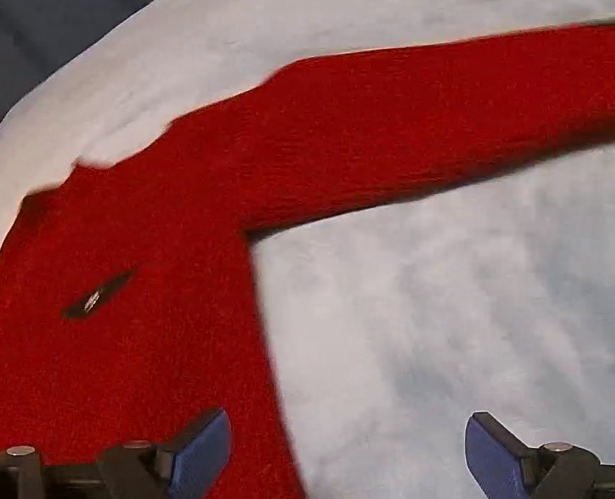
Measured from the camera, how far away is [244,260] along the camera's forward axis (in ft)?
1.072

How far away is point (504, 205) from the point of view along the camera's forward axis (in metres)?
0.270

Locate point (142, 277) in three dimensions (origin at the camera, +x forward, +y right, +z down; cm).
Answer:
(35.4, -11.4, 1.8)

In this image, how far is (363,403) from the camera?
23.5cm

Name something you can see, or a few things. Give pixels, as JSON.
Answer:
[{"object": "sweater", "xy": [106, 359]}]

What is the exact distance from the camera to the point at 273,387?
0.261m

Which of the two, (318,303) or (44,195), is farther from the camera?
(44,195)

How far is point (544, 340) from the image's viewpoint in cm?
20.9

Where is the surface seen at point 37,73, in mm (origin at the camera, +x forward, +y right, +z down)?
(1295, -760, -504)

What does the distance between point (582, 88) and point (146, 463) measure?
29.9 centimetres

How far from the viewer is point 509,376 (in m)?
0.207

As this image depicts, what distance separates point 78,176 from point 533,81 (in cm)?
46.6

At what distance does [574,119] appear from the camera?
0.263 m

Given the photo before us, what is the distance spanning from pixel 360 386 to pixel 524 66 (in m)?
0.228

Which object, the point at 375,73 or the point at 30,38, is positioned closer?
the point at 375,73

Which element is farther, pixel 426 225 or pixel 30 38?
pixel 30 38

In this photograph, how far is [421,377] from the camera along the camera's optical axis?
0.228 m

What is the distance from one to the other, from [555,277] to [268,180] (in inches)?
8.08
